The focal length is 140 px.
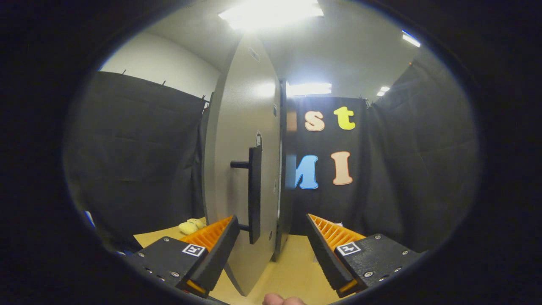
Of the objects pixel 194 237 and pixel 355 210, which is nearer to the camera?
pixel 194 237

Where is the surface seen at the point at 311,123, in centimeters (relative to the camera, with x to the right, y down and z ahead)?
(30.1, -32.1, 108.1)

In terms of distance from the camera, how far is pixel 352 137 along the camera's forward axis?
3.099ft

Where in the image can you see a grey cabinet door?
[239,140]

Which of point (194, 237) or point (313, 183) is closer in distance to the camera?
point (194, 237)

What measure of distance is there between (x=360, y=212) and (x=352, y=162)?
1.386 ft

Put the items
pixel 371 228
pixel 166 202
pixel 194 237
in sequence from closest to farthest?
pixel 194 237, pixel 371 228, pixel 166 202

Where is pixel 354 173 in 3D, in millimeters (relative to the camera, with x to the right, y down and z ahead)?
(566, 126, 870)

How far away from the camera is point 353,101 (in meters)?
1.02

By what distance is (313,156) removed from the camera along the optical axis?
100.2 centimetres

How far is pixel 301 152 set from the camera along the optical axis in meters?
1.04

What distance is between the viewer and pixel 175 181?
1015 mm

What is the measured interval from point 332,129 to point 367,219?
812 millimetres

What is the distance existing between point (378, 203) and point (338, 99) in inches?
40.65

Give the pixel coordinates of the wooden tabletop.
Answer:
(291,271)

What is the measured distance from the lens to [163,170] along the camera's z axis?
2.983ft

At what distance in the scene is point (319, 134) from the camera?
1.03 metres

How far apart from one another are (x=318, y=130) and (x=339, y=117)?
235 millimetres

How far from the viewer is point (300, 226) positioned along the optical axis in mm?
885
